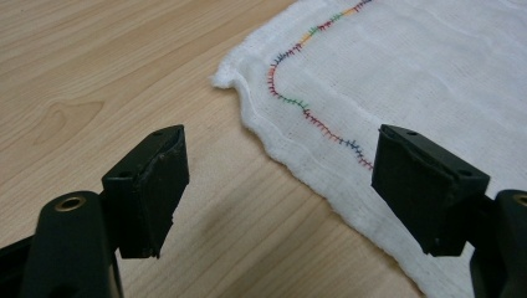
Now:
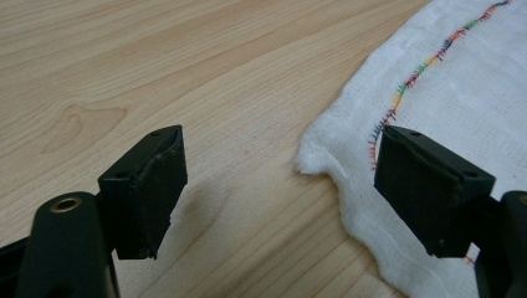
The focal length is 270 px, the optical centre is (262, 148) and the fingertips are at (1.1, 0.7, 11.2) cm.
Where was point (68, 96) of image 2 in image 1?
[52, 95]
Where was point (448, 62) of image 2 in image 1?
[363, 13]
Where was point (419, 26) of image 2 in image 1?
out of view
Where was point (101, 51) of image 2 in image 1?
[77, 54]
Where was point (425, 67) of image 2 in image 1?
[341, 16]
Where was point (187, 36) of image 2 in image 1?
[152, 34]
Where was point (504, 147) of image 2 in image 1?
[420, 95]
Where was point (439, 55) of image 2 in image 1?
[356, 7]
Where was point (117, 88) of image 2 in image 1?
[94, 85]
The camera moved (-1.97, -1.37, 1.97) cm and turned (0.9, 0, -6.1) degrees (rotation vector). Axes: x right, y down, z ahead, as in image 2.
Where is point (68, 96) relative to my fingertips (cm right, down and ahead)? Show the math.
Match in image 1: (52, 95)
Lens distortion: small
Corrected for the turn = (52, 95) rotated by (-0.9, 0, 6.1) degrees = (59, 77)
Shift in y = 77 - 96 = -19 px
Pixels from centre = 77 - 148 = -71 px
Depth = (focal length · move down - pixels from centre · move ahead) / shift = (270 · (-1.37) - (-71) · 1.97) / (-19) = (-369.9 - (-139.87)) / (-19) = -230.03 / (-19) = 12.1 cm
Right of the camera = (x - centre x) · depth / focal length = (68 - 262) · 12.1 / 270 = -8.7 cm
Down from the camera = (y - centre y) · depth / focal length = (96 - 148) · 12.1 / 270 = -2.3 cm
From the fingertips = (right, down, depth) - fingertips = (-8.7, -2.3, 12.1) - (1.1, 0.7, 11.2) = (-9.8, -3.0, 0.9) cm
If I closed now, would that point be between the fingertips? no
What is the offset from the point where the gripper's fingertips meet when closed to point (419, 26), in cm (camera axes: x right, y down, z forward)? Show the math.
Match in image 1: out of view, so can't triangulate
Depth ≈ 17.1 cm
Right of the camera ≈ 10.1 cm
Down from the camera ≈ -7.8 cm
From the fingertips = (right, down, depth) - fingertips = (10.1, -7.8, 17.1) - (1.1, 0.7, 11.2) = (9.0, -8.5, 5.9) cm
If I closed now, would that point be between the fingertips? no
